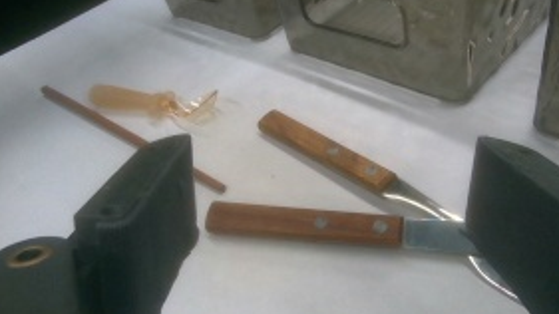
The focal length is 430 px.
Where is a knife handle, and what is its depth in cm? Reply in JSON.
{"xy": [235, 217], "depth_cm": 21.5}
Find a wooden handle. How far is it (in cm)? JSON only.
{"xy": [275, 124], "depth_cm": 26.5}
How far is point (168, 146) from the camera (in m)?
0.090
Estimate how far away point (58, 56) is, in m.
0.447
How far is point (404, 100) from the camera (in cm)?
26.5
